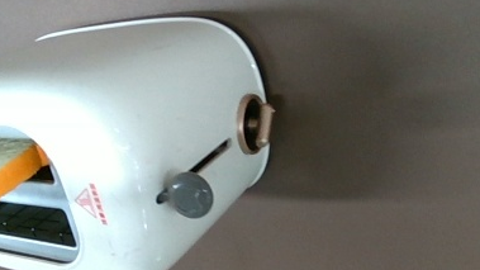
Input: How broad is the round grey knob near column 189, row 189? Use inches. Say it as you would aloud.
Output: one inch
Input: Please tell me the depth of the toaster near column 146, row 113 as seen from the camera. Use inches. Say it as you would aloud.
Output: ten inches
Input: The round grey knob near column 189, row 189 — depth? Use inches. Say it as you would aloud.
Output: nine inches
